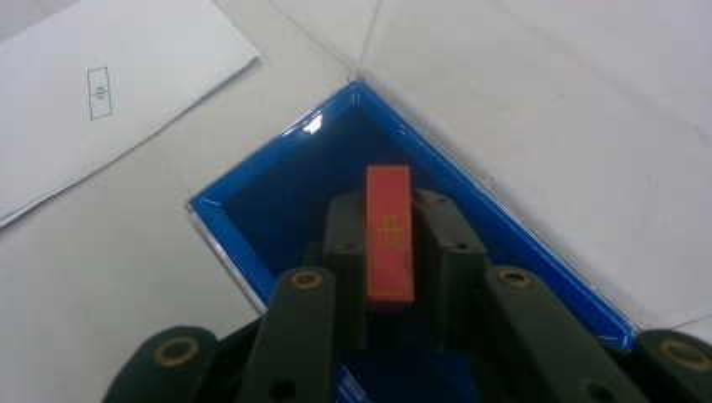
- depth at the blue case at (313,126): 14.3 centimetres
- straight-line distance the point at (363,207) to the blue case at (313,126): 5.9 centimetres
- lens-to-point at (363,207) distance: 9.6 centimetres
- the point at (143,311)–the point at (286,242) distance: 6.2 centimetres
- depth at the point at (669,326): 12.7 centimetres
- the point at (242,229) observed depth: 12.9 centimetres
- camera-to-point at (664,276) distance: 13.3 centimetres
